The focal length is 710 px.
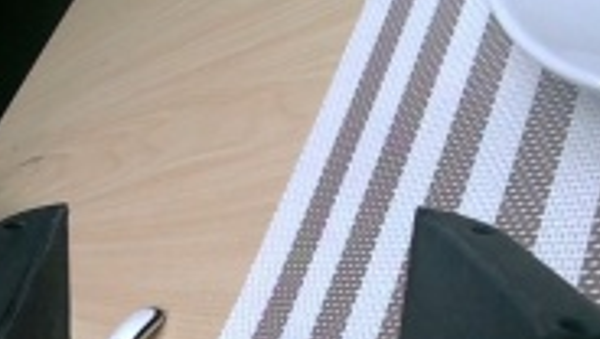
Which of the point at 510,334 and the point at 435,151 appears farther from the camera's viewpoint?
the point at 435,151

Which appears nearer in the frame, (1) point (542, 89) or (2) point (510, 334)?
(2) point (510, 334)

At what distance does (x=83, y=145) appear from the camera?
43.1 centimetres

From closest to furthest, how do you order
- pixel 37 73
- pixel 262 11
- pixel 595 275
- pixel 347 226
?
pixel 595 275 → pixel 347 226 → pixel 262 11 → pixel 37 73

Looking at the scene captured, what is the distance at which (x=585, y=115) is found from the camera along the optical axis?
0.577 feet

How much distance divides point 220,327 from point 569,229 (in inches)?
4.26

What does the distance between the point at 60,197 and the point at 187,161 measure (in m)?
0.135

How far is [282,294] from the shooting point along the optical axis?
21.1cm

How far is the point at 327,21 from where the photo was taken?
29.2 cm

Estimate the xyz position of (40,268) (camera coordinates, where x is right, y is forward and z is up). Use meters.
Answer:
(-0.032, 0.083, -0.012)

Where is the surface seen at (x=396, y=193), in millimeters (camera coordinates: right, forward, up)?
(25, 203, -7)

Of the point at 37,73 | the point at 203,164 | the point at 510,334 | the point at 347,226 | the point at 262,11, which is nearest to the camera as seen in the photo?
the point at 510,334

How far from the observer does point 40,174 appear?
462 mm

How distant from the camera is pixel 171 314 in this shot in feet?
0.802

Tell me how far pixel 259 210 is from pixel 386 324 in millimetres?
80

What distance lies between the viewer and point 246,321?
0.215 meters

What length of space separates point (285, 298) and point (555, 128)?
84 millimetres

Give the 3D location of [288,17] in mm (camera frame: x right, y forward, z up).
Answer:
(-6, 321, 67)

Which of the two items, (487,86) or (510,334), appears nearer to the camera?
(510,334)

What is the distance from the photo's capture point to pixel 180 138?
32.7 cm

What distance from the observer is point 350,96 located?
0.814 ft

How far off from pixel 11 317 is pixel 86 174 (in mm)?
336

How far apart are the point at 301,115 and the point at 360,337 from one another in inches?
4.10
